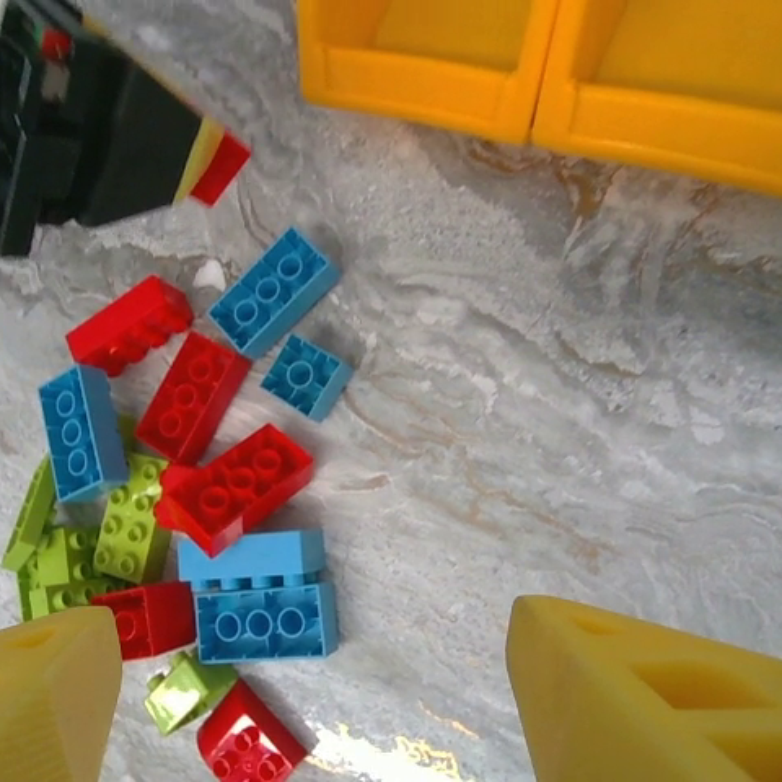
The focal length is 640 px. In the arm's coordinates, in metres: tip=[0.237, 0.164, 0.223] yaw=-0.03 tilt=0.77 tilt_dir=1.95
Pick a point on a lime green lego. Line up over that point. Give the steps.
Lime green lego: at (193, 688)
Going straight down, the gripper lands at: (479, 576)
Gap right in the picture ≈ -0.128 m
Gap up in the picture ≈ -0.048 m
Picture right, in the arm's axes = (cos(yaw), sin(yaw)) = (cos(-0.03), sin(-0.03)) = (1.000, -0.030)
Picture up, in the arm's axes = (-sin(yaw), cos(yaw)) = (0.030, 1.000)
Move = gap right × picture right + gap up × picture up = -0.128 × (1.000, -0.030) + (-0.048) × (0.030, 1.000) = (-0.129, -0.044) m
Goal = tip + move = (0.237, 0.164) + (-0.129, -0.044) = (0.108, 0.120) m
Distance to move = √((-0.129)² + (-0.044)²) = 0.136 m
Already lined up (within 0.02 m)? 0.136 ≥ 0.02, so no
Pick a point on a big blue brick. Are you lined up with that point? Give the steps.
Big blue brick: at (261, 308)
Going straight down, the gripper lands at: (479, 576)
Gap right in the picture ≈ -0.094 m
Gap up in the picture ≈ 0.131 m
Picture right, in the arm's axes = (cos(yaw), sin(yaw)) = (cos(-0.03), sin(-0.03)) = (1.000, -0.030)
Picture up, in the arm's axes = (-sin(yaw), cos(yaw)) = (0.030, 1.000)
Move = gap right × picture right + gap up × picture up = -0.094 × (1.000, -0.030) + 0.131 × (0.030, 1.000) = (-0.090, 0.134) m
Goal = tip + move = (0.237, 0.164) + (-0.090, 0.134) = (0.147, 0.298) m
Distance to move = √((-0.090)² + 0.134²) = 0.161 m
Lined up (within 0.02 m)? 0.161 ≥ 0.02, so no
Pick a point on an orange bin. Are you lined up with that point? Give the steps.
Orange bin: at (450, 64)
Going straight down, the gripper lands at: (479, 576)
Gap right in the picture ≈ 0.011 m, after correcting for the viewing angle (in raw pixels, the point is left of the landing spot)
Gap up in the picture ≈ 0.223 m
Picture right, in the arm's axes = (cos(yaw), sin(yaw)) = (cos(-0.03), sin(-0.03)) = (1.000, -0.030)
Picture up, in the arm's axes = (-sin(yaw), cos(yaw)) = (0.030, 1.000)
Move = gap right × picture right + gap up × picture up = 0.011 × (1.000, -0.030) + 0.223 × (0.030, 1.000) = (0.018, 0.223) m
Goal = tip + move = (0.237, 0.164) + (0.018, 0.223) = (0.255, 0.387) m
Distance to move = √(0.018² + 0.223²) = 0.224 m
Lined up (within 0.02 m)? 0.224 ≥ 0.02, so no
